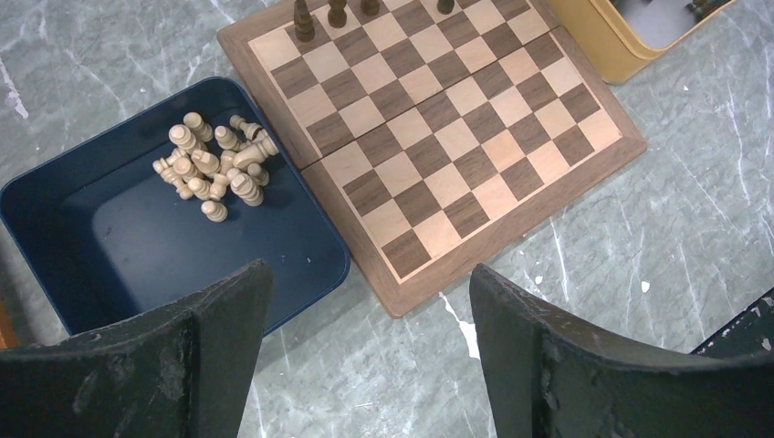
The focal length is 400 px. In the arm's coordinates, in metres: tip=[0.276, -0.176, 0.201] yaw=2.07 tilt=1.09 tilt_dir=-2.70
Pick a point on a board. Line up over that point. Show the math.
Board: at (450, 119)
Where the gripper would land: (352, 285)
Error right in the picture ≈ 0.080 m
Error up in the picture ≈ 0.145 m
Picture right, in the arm's axes = (cos(yaw), sin(yaw)) = (cos(2.07), sin(2.07)) = (-0.479, 0.878)
Picture up, in the arm's axes = (-sin(yaw), cos(yaw)) = (-0.878, -0.479)
Move = error right · picture right + error up · picture up = 0.080 · (-0.479, 0.878) + 0.145 · (-0.878, -0.479) = (-0.166, 0.001) m
Target = tip + move = (0.276, -0.176) + (-0.166, 0.001) = (0.110, -0.175) m
Length of the move = √((-0.166)² + 0.001²) = 0.166 m
Lined up already (within 0.02 m)? 0.166 ≥ 0.02, so no
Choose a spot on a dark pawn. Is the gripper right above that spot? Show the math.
Dark pawn: at (302, 18)
Where the gripper would land: (352, 285)
Error right in the picture ≈ -0.049 m
Error up in the picture ≈ 0.211 m
Picture right, in the arm's axes = (cos(yaw), sin(yaw)) = (cos(2.07), sin(2.07)) = (-0.479, 0.878)
Picture up, in the arm's axes = (-sin(yaw), cos(yaw)) = (-0.878, -0.479)
Move = error right · picture right + error up · picture up = -0.049 · (-0.479, 0.878) + 0.211 · (-0.878, -0.479) = (-0.162, -0.144) m
Target = tip + move = (0.276, -0.176) + (-0.162, -0.144) = (0.114, -0.320) m
Length of the move = √((-0.162)² + (-0.144)²) = 0.217 m
Lined up (within 0.02 m)? 0.217 ≥ 0.02, so no
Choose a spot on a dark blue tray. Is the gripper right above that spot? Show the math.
Dark blue tray: at (121, 245)
Where the gripper would land: (352, 285)
Error right in the picture ≈ -0.191 m
Error up in the picture ≈ 0.029 m
Picture right, in the arm's axes = (cos(yaw), sin(yaw)) = (cos(2.07), sin(2.07)) = (-0.479, 0.878)
Picture up, in the arm's axes = (-sin(yaw), cos(yaw)) = (-0.878, -0.479)
Move = error right · picture right + error up · picture up = -0.191 · (-0.479, 0.878) + 0.029 · (-0.878, -0.479) = (0.066, -0.182) m
Target = tip + move = (0.276, -0.176) + (0.066, -0.182) = (0.342, -0.358) m
Length of the move = √(0.066² + (-0.182)²) = 0.194 m
Lined up (within 0.02 m)? 0.194 ≥ 0.02, so no
